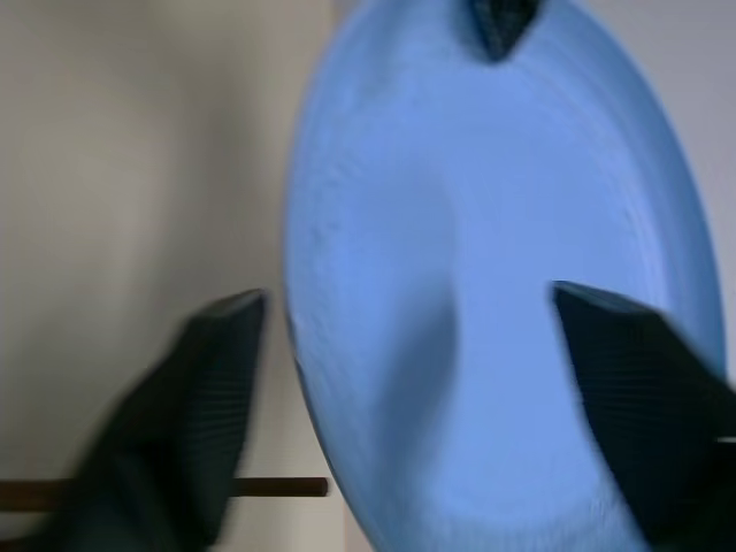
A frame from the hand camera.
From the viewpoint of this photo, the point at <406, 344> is 12 cm away.
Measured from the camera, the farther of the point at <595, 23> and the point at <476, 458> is the point at <595, 23>.
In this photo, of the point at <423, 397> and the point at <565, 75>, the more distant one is the point at <565, 75>.
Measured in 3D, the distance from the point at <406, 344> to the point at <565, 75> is 13 cm.
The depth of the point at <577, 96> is 18 cm.
